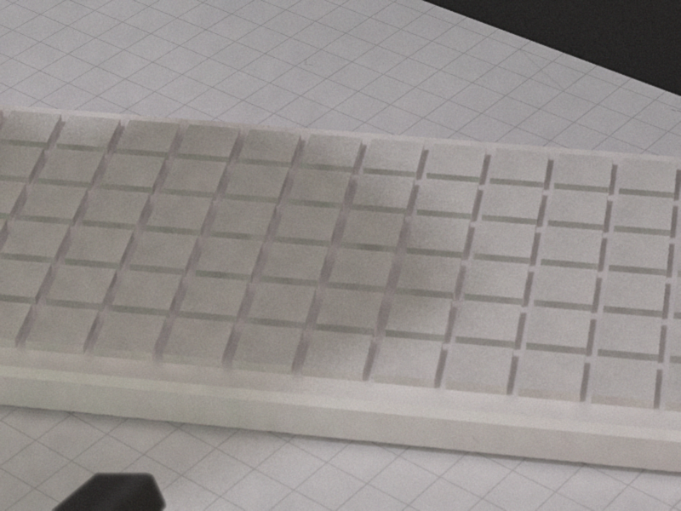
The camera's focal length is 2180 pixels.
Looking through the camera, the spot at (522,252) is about 614 mm away.
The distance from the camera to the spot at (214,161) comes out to 659 mm.
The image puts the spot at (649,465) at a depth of 561 mm.
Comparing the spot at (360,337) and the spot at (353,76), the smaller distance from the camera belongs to the spot at (360,337).
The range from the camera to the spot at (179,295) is 606 mm.
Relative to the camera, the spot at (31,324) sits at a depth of 598 mm.
